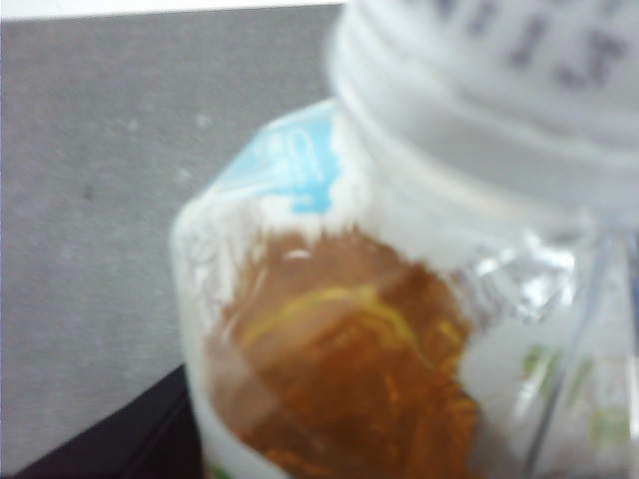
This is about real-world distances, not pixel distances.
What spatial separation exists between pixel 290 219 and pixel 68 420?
18.9cm

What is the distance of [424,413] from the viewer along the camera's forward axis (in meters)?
0.119

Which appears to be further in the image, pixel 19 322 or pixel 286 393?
pixel 19 322

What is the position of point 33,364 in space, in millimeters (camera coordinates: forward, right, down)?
(301, -194, 83)

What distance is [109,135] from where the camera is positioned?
1.420ft

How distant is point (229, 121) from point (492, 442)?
1.395ft

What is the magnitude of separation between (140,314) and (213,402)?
0.249 meters

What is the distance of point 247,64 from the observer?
0.510m

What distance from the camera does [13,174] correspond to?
400mm

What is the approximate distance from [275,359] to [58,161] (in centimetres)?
38.4

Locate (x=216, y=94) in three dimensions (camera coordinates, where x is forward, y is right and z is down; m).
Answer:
(0.476, -0.116, -0.153)

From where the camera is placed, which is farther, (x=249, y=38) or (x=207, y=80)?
(x=249, y=38)

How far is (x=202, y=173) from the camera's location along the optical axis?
0.409 metres

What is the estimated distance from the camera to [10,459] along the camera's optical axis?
267 mm

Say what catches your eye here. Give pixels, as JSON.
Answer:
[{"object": "white cap", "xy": [499, 81]}]

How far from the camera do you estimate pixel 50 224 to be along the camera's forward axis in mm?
369

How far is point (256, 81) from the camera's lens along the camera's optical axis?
492mm
